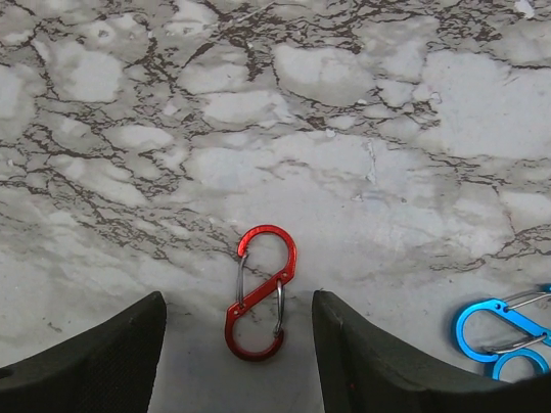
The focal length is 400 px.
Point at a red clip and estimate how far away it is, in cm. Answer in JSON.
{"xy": [282, 276], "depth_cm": 15.1}
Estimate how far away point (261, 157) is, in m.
0.156
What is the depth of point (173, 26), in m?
0.158
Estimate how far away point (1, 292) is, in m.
0.156
